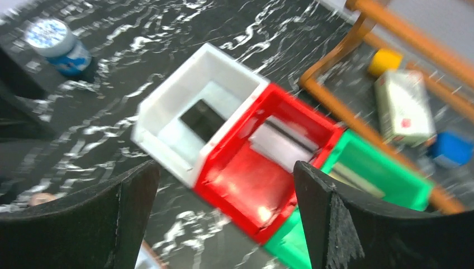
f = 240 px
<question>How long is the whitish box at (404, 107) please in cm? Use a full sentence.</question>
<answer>The longest visible dimension of the whitish box at (404, 107) is 12.0 centimetres.</answer>
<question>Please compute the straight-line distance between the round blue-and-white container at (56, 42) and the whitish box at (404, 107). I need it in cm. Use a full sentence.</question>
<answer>The direct distance between the round blue-and-white container at (56, 42) and the whitish box at (404, 107) works out to 55.1 centimetres.</answer>
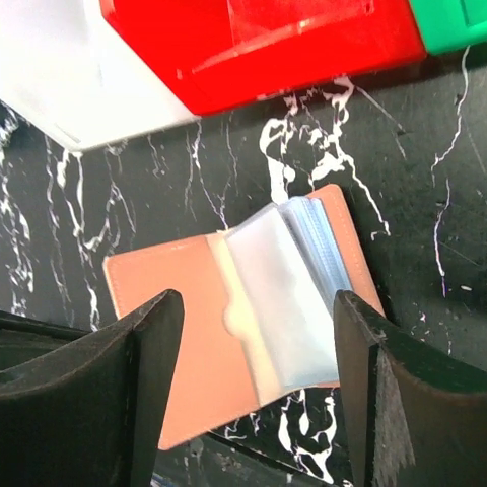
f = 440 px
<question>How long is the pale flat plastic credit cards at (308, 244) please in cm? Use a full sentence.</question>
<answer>The longest visible dimension of the pale flat plastic credit cards at (308, 244) is 9.4 centimetres.</answer>
